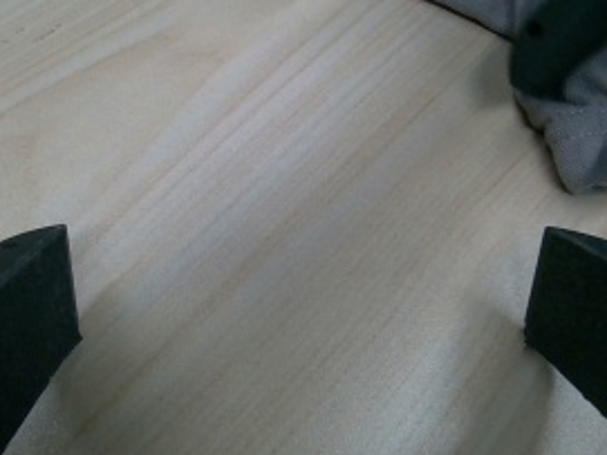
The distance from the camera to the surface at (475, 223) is 0.11 meters.
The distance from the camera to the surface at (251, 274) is 0.10 meters.
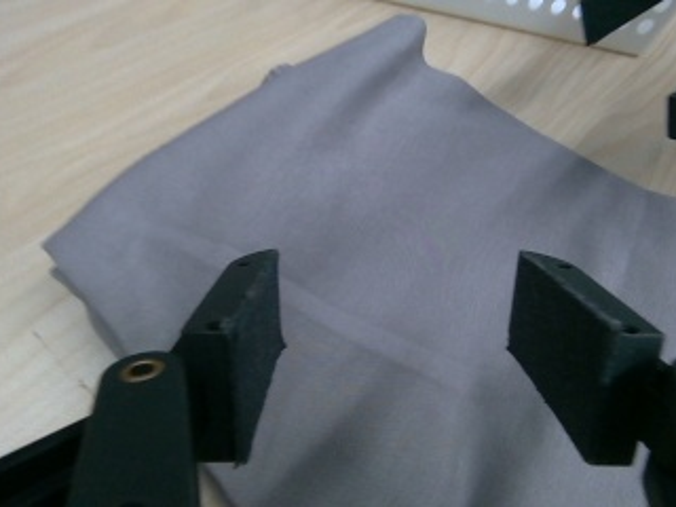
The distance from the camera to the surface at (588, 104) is 0.27 meters.
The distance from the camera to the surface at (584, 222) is 0.21 meters.
